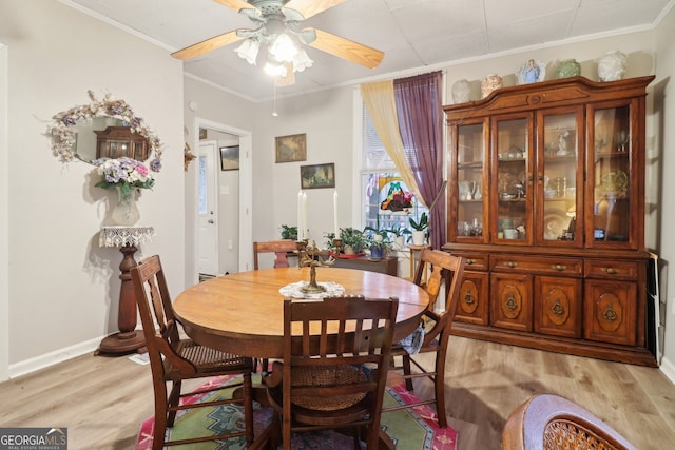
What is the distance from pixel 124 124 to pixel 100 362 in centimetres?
193

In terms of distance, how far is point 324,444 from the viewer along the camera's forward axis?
5.63 feet

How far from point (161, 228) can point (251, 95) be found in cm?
235

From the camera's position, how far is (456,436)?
1.78 meters

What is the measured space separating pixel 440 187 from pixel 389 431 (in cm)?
250

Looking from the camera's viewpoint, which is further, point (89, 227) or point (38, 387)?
point (89, 227)

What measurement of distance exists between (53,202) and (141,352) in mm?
1323

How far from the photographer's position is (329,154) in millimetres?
4352

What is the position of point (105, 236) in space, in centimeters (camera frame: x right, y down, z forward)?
(-182, 9, 267)

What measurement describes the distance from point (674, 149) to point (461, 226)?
5.30 feet

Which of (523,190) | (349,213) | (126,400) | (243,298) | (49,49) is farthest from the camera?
(349,213)

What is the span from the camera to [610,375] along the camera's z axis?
7.95 ft

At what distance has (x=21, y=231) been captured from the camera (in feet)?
7.72

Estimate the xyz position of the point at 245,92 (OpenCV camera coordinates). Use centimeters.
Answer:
(-124, -178, 455)

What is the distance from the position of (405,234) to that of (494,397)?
209cm

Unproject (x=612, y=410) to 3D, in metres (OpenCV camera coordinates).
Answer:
(1.63, 1.10, 2.01)

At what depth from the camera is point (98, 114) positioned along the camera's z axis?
2738mm

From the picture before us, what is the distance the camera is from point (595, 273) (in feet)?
8.94

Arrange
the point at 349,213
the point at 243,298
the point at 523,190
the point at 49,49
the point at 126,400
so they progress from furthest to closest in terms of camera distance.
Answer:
1. the point at 349,213
2. the point at 523,190
3. the point at 49,49
4. the point at 126,400
5. the point at 243,298

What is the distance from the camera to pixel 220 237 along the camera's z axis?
539cm

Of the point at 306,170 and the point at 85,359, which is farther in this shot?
the point at 306,170

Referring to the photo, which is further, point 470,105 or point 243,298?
point 470,105

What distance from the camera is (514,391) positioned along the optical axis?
222 cm
